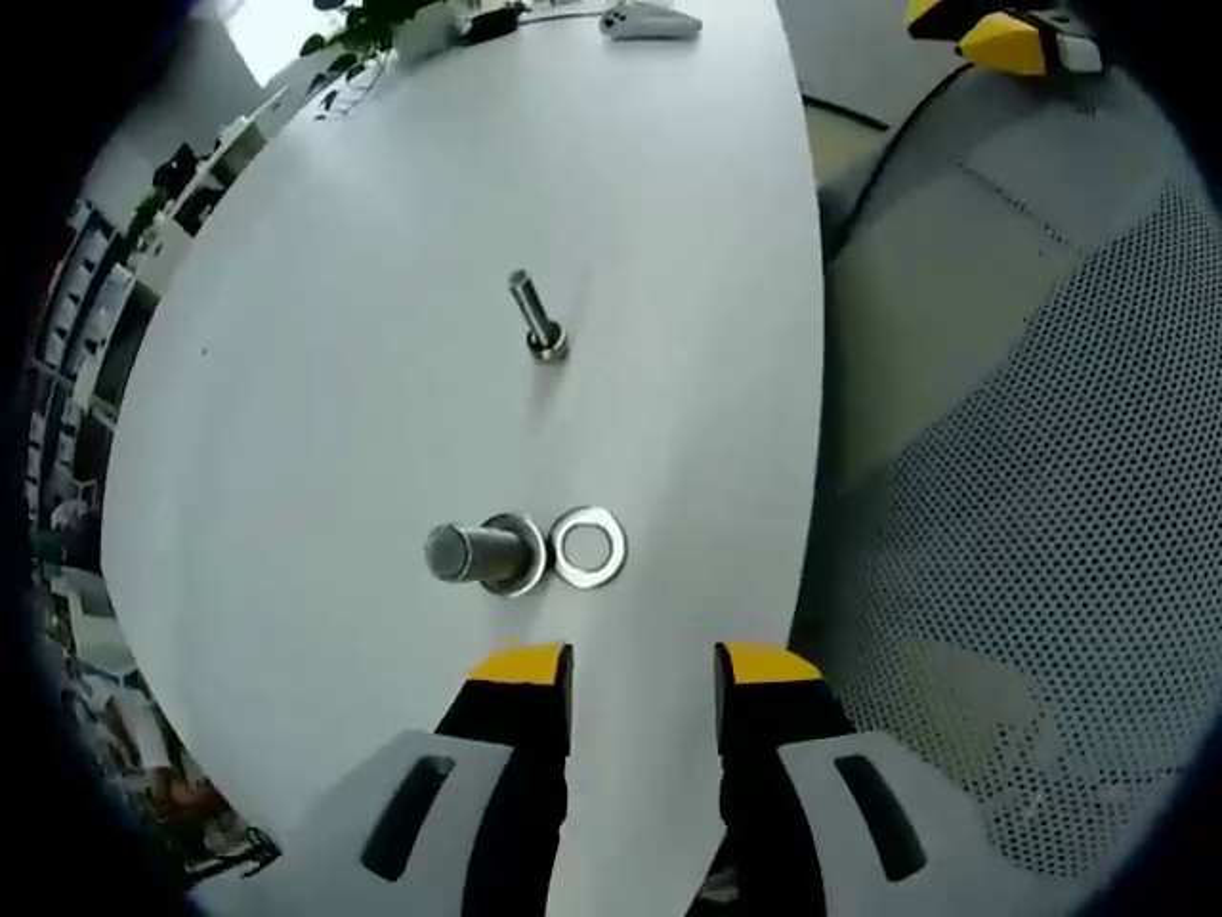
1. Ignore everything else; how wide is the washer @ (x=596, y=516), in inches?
1.3
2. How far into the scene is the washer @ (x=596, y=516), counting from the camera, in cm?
18.7
